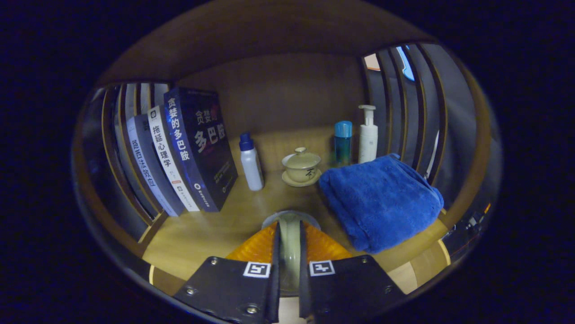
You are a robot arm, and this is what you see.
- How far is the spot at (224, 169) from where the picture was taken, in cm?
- 31.6 centimetres
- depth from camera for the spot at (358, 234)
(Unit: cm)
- 14.3 centimetres
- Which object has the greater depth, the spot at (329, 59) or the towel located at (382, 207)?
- the spot at (329, 59)
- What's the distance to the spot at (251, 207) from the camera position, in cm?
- 26.4 centimetres
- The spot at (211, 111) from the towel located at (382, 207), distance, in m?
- 0.363 metres
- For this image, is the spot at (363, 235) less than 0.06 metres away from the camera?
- no
